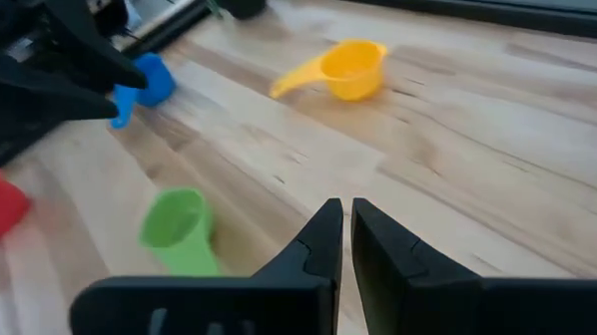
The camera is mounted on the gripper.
Please give the three-axis offset from the jaws to the green cup at pixel x=178, y=231. I need it in mm.
The green cup at pixel x=178, y=231 is 153 millimetres left, 131 millimetres down and 187 millimetres forward.

What about the yellow cup at pixel x=341, y=68, within 200 millimetres of the jaw tips?
No.

